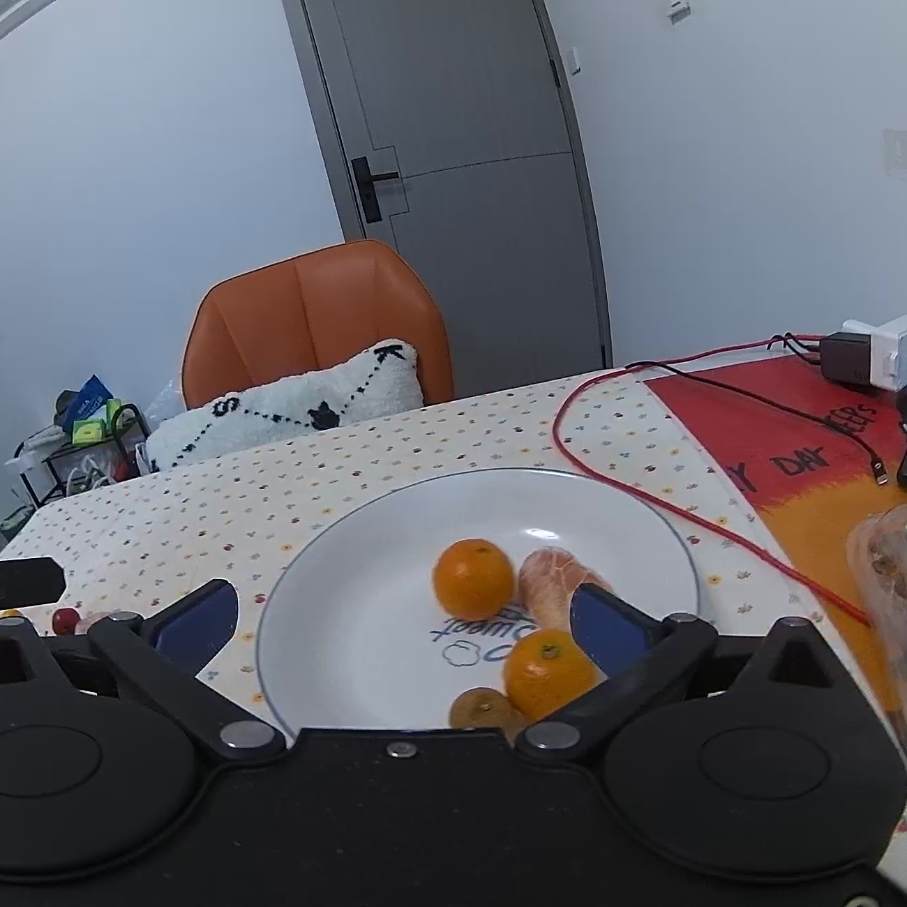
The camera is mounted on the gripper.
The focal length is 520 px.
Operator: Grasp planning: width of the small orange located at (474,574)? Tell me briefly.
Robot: Somewhere near 40 mm.
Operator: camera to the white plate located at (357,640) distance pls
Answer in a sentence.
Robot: Its depth is about 260 mm.
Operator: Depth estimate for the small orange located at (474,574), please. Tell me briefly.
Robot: Close to 242 mm.
